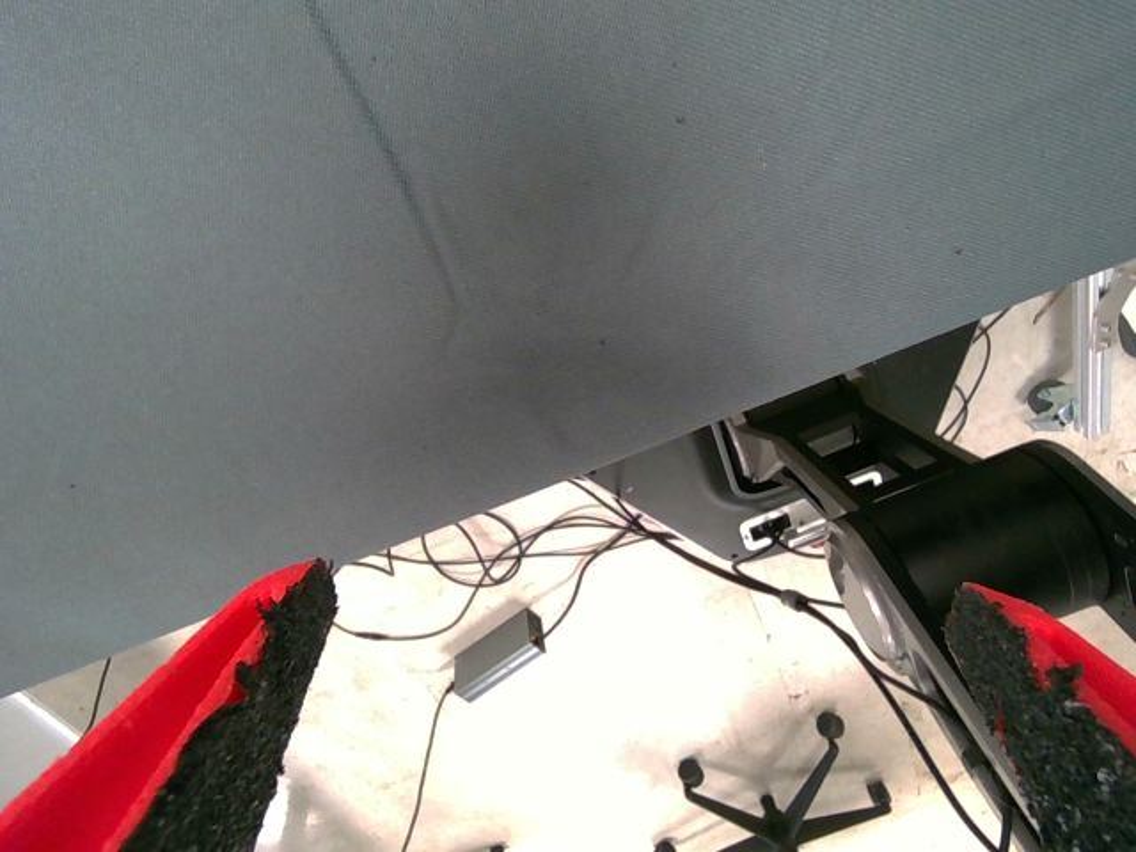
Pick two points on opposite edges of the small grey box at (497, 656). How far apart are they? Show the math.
Actual span ~ 9.4 cm
Opposite edges: (484, 636), (509, 673)
Span in pixels = sqrt((509 - 484)**2 + (673 - 636)**2) = 45 px
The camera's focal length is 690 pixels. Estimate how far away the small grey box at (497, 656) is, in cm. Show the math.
Distance = focal length * actual span / span in pixels = 690 * 9.4 / 45 = 144.1 cm
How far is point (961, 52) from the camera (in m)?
0.17
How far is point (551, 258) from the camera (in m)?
0.19
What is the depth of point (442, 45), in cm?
15.7
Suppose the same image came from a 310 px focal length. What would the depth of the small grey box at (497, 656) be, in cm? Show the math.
Distance = focal length * actual span / span in pixels = 310 * 9.4 / 45 = 64.8 cm
